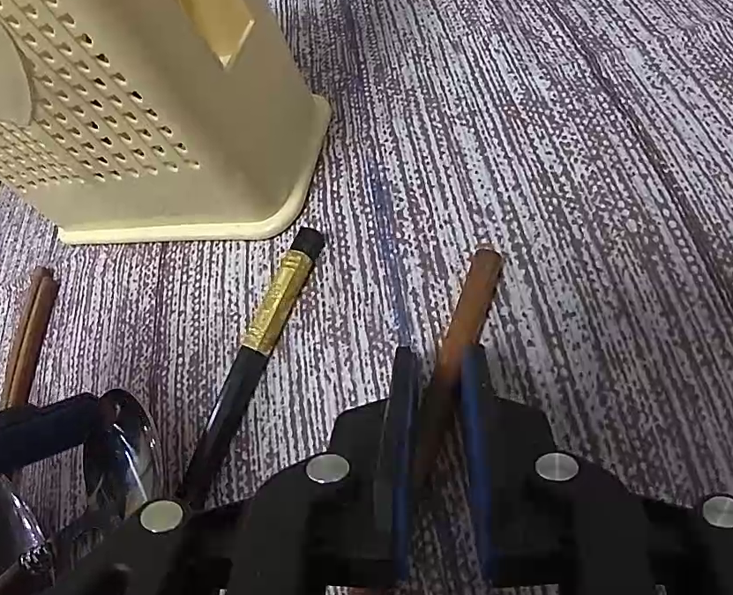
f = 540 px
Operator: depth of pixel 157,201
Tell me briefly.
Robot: Around 0.170 m.
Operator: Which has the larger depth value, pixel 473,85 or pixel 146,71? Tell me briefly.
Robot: That would be pixel 473,85.
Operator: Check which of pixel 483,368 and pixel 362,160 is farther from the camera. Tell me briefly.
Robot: Pixel 362,160 is further.
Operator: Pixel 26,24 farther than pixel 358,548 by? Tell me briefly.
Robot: I'd say 0.026 m.
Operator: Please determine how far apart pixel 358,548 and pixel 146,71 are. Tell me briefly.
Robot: That's roughly 0.110 m.
